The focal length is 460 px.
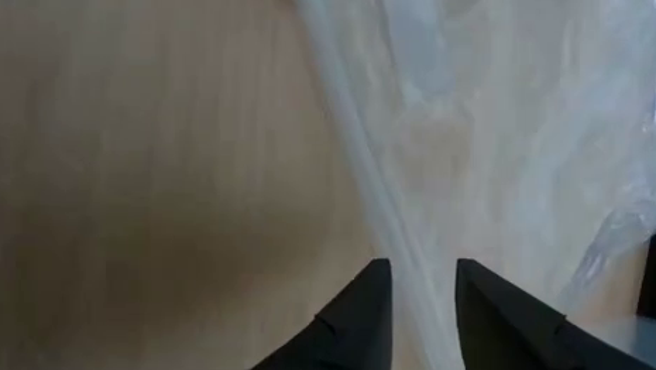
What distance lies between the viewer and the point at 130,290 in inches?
3.81

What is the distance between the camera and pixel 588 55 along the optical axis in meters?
0.184

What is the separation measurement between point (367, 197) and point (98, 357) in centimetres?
7.2

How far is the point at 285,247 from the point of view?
11.6 centimetres

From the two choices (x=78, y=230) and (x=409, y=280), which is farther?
(x=409, y=280)

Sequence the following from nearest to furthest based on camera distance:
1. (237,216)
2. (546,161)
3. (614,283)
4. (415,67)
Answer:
1. (237,216)
2. (415,67)
3. (546,161)
4. (614,283)

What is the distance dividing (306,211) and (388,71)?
4.4 cm

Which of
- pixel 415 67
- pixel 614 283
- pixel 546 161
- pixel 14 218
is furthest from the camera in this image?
pixel 614 283

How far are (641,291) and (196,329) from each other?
0.262 m

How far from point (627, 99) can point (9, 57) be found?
237 millimetres

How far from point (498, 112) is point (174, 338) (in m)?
0.121

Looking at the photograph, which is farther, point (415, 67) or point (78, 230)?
point (415, 67)

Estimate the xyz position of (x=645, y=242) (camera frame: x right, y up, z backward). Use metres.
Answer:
(0.183, -0.033, -0.242)

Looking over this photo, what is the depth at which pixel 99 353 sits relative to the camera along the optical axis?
0.312 feet

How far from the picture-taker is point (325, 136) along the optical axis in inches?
4.60

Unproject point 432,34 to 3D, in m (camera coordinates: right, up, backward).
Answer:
(0.031, 0.044, -0.131)

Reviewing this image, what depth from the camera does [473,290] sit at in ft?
0.275

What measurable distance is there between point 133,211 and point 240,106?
1.21 inches

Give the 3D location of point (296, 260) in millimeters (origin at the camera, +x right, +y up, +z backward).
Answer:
(-8, -19, -118)

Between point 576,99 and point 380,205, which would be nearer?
point 380,205

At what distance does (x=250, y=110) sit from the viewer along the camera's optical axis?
10.5 centimetres

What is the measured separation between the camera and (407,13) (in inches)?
4.94

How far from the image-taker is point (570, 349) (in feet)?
0.192
